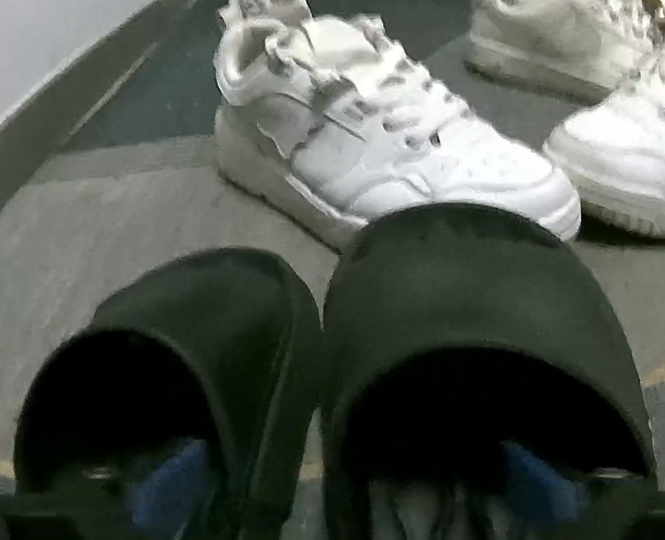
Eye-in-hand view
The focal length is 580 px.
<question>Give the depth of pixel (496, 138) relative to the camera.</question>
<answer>Approx. 30.8 cm.</answer>
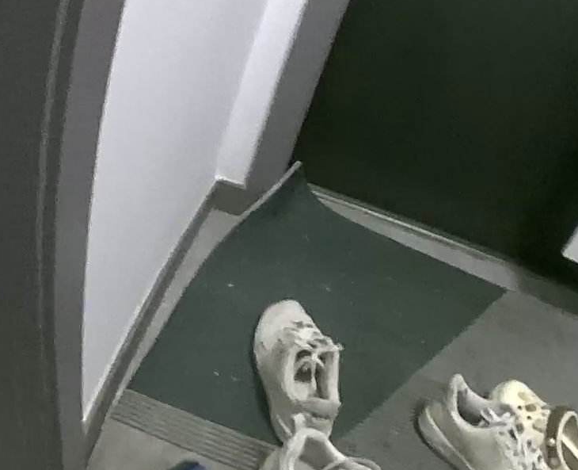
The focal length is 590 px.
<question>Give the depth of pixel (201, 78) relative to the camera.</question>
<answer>Approx. 74.5 cm.</answer>
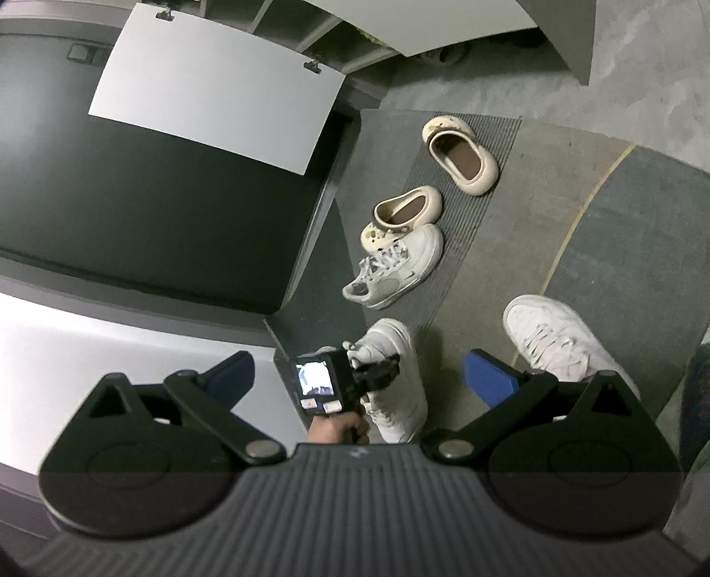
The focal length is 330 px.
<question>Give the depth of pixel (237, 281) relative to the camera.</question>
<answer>Approx. 128.4 cm.</answer>
